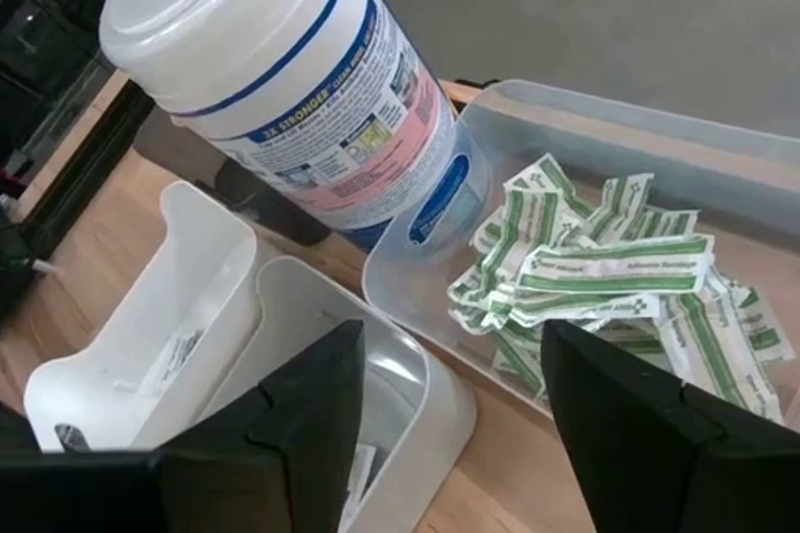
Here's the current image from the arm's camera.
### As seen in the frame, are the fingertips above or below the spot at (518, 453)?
In the frame, the fingertips are above the spot at (518, 453).

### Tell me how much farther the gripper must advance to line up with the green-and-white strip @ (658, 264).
The green-and-white strip @ (658, 264): 100 millimeters.

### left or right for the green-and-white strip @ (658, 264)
Right for the green-and-white strip @ (658, 264).

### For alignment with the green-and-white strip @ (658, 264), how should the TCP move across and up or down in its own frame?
It's 92 millimeters right and 24 millimeters down in the gripper's frame.

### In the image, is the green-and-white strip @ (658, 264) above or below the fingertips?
In the image, the green-and-white strip @ (658, 264) is above the fingertips.

